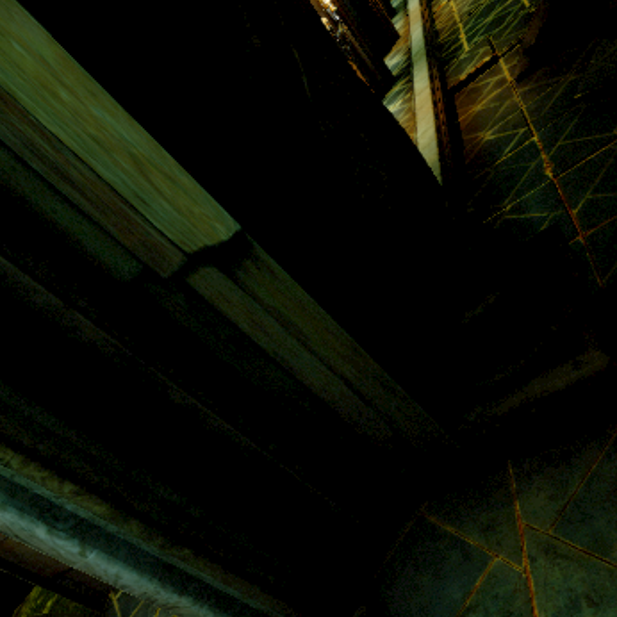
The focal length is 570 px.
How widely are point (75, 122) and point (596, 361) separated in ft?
6.96

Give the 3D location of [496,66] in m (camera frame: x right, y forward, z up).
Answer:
(2.99, 9.31, 3.68)

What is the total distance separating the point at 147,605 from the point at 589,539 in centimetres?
437

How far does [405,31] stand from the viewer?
14058 mm

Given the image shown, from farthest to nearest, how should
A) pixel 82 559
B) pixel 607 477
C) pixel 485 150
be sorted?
pixel 485 150
pixel 607 477
pixel 82 559

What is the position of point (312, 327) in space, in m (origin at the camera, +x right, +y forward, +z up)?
(0.03, 2.35, -0.09)

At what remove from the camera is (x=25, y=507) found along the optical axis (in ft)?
6.44

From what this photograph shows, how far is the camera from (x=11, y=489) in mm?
1966

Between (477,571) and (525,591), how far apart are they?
0.27 meters

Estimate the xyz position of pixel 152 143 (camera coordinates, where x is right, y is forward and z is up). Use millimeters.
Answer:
(-484, 1996, 506)

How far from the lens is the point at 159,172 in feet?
6.73

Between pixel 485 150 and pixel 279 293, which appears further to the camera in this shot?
pixel 485 150

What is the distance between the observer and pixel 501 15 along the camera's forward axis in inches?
420

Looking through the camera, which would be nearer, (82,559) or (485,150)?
(82,559)

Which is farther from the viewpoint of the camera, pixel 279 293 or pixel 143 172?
pixel 279 293

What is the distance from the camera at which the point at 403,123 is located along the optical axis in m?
9.51

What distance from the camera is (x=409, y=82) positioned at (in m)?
10.9

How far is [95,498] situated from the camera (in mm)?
2015

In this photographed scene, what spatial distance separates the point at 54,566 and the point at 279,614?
4.10m

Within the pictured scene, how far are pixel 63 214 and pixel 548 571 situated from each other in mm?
2335

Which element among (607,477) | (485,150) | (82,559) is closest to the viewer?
(82,559)

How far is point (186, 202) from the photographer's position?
210 cm

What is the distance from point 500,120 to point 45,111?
6977mm
